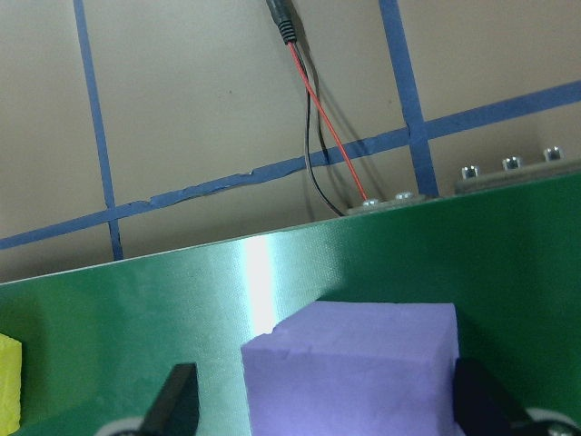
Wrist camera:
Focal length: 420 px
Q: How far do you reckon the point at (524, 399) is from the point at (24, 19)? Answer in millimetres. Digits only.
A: 462
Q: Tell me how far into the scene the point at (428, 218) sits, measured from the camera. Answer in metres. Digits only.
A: 0.164
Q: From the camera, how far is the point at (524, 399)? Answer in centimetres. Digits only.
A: 15.3
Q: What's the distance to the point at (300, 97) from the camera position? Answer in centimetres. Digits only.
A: 26.1
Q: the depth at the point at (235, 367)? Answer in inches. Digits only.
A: 8.0
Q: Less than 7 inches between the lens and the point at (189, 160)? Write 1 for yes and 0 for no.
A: 0
